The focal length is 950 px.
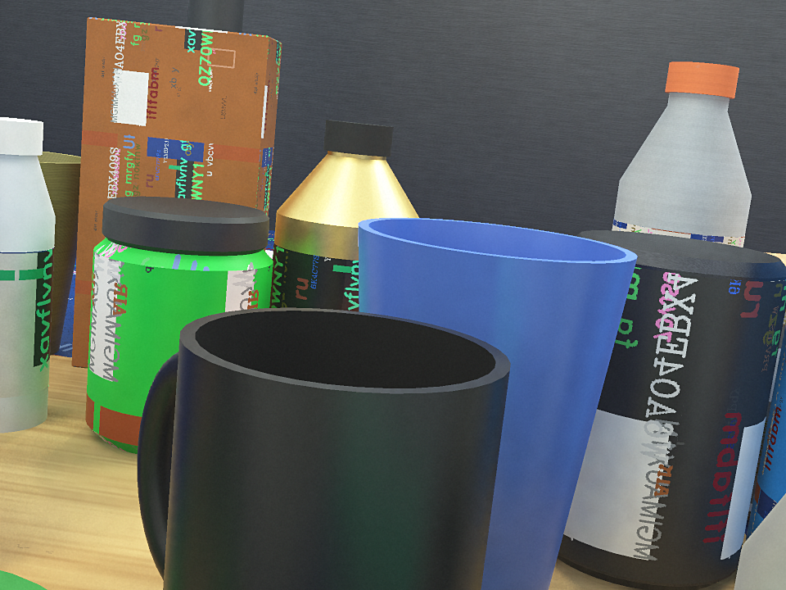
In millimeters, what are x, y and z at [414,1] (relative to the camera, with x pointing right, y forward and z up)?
(23, 1017, 313)

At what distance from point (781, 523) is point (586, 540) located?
13.8 centimetres

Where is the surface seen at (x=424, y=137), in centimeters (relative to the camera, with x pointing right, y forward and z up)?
(3.4, 103.5, 17.1)

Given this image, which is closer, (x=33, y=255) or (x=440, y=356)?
(x=440, y=356)

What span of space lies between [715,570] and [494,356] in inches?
6.42

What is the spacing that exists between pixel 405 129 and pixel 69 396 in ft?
2.162

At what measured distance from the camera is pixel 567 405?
25.1 centimetres

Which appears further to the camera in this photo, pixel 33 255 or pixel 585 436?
pixel 33 255

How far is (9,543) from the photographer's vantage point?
29.8 cm

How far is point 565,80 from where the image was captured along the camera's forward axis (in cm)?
98.2

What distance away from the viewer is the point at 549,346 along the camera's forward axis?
0.794ft

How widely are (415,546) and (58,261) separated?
36.9 centimetres

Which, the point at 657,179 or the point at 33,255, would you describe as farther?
the point at 657,179

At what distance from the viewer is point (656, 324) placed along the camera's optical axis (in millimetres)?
294

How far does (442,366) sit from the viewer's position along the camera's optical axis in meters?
0.217

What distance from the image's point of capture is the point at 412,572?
17.2 cm

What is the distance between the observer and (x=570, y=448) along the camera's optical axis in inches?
10.18
